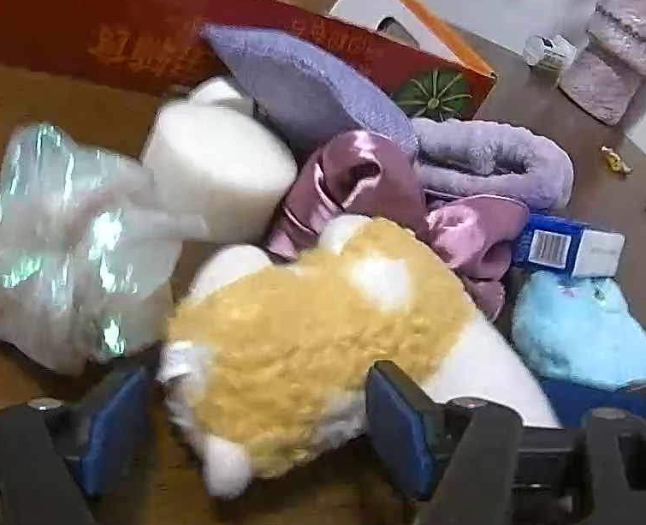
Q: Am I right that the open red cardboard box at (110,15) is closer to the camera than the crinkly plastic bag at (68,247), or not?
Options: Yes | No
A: No
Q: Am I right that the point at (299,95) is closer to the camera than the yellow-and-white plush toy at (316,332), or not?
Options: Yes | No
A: No
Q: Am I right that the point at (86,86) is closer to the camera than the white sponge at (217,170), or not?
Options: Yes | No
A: No
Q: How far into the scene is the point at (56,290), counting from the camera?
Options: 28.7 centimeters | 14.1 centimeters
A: 14.1 centimeters
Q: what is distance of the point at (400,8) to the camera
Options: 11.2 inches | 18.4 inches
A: 18.4 inches
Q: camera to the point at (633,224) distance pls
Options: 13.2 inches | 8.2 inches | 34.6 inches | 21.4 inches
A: 21.4 inches
